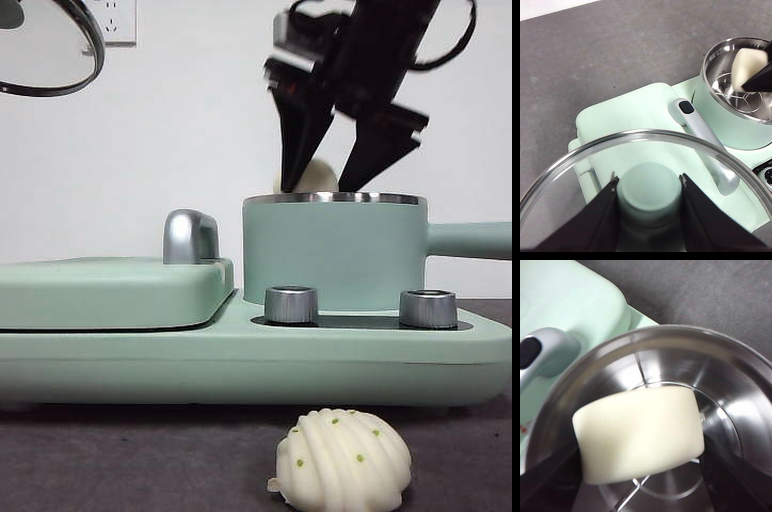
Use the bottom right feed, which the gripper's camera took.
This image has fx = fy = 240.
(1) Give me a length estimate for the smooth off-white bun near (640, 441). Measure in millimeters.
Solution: The longest side of the smooth off-white bun near (640, 441) is approximately 59 millimeters.
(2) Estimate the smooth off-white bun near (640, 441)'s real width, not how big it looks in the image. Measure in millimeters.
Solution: The estimated width of the smooth off-white bun near (640, 441) is 39 millimeters.
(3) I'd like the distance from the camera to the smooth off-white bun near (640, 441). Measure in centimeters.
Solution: The range from the camera to the smooth off-white bun near (640, 441) is 10.6 centimeters.
